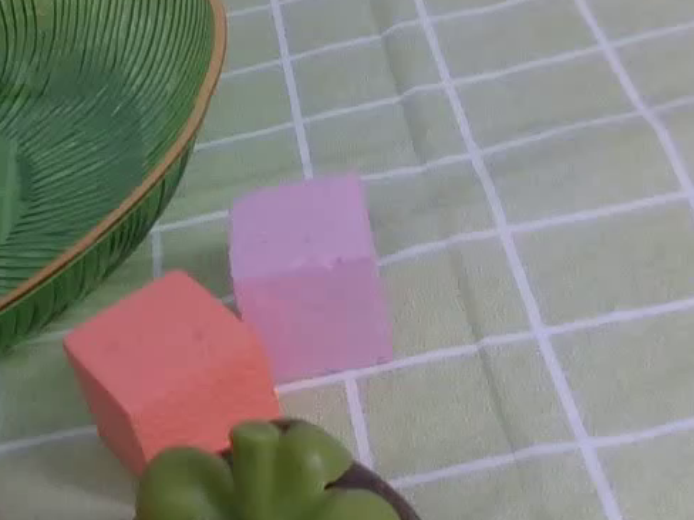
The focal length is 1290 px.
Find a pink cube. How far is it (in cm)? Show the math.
Location: (300, 233)
Edge pixels: (288, 183), (324, 372)
Span in the image = √((324 - 288)² + (372 - 183)²) = 192 px
Physical span ≈ 4.9 cm
Distance from the camera = focal length · physical span / span in the image = 1290 · 4.9 / 192 = 32.9 cm
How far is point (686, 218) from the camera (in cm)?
33.7
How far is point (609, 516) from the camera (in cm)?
27.7
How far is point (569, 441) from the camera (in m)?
0.29
